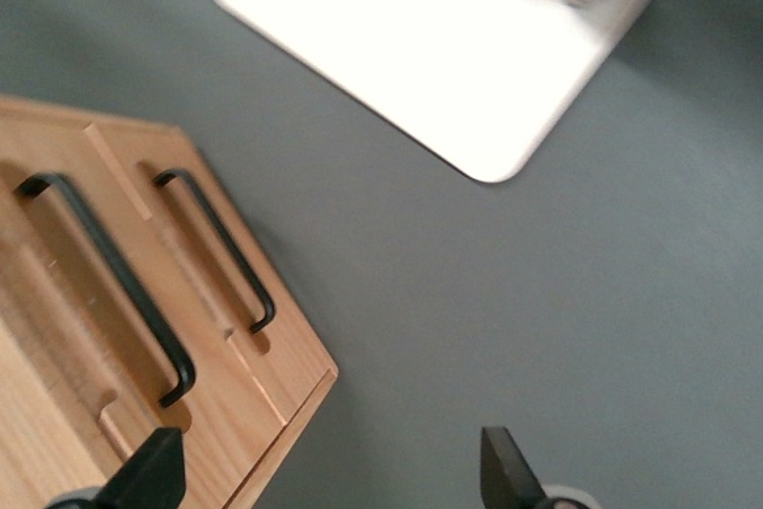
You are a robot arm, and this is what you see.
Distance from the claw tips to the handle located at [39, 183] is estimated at 0.284 m.
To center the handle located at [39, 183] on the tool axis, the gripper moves 0.200 m left and 0.083 m up.
